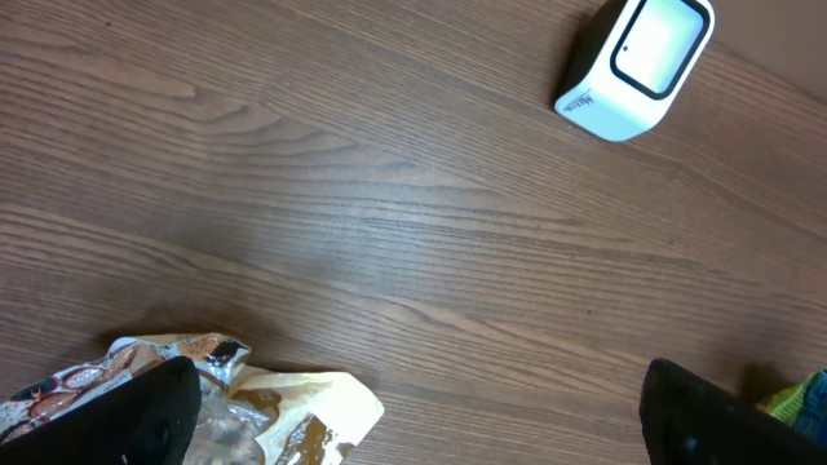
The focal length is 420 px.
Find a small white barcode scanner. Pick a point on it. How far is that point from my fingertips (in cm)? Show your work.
Where the fingertips would meet: at (412, 382), depth ~ 9.5 cm
Small white barcode scanner: at (641, 43), depth ~ 36.4 cm
Forward = object depth - fingertip depth = 36.4 - 9.5 = 26.9 cm
Right of the fingertips ~ 19.8 cm
Down from the fingertips ~ -20.1 cm
Total distance = sqrt(forward**2 + right**2 + down**2) = sqrt(26.9**2 + 19.8**2 + (-20.1)**2) = 39.0 cm
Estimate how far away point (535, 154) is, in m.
0.42
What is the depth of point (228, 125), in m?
0.34
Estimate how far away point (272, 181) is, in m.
0.34
